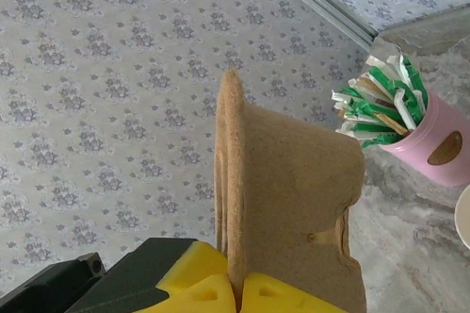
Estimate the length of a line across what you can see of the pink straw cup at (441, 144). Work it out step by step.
Real size ≈ 9.9 cm
Opposite edges: (421, 172), (463, 115)
Apparent size = √((463 - 421)² + (172 - 115)²) = 71 px
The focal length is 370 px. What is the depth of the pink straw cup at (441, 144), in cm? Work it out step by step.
Depth = focal length × real size / apparent size = 370 × 9.9 / 71 = 51.6 cm
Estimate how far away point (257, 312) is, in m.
0.071
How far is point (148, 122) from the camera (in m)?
0.753
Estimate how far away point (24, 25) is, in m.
0.650
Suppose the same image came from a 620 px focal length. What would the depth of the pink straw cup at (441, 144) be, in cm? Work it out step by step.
Depth = focal length × real size / apparent size = 620 × 9.9 / 71 = 86.5 cm
